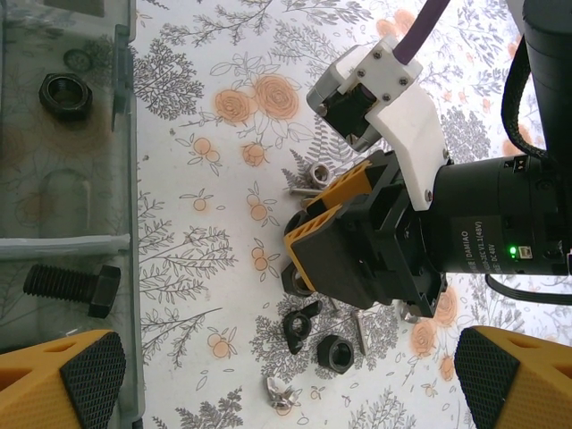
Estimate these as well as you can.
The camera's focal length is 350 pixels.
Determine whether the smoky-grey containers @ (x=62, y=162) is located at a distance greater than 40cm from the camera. No
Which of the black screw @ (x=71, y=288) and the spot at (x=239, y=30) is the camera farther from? spot at (x=239, y=30)
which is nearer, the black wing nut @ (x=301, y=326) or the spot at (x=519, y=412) spot at (x=519, y=412)
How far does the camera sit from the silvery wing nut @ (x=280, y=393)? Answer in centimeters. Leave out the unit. 23.2
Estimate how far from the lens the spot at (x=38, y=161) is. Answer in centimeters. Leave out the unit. 19.7
